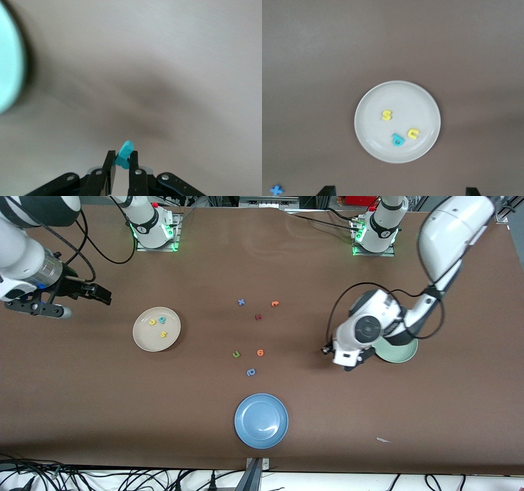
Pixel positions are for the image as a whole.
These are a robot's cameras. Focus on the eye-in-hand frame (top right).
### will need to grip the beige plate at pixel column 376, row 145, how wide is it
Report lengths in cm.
20.0 cm

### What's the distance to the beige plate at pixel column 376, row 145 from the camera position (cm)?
53.5 cm

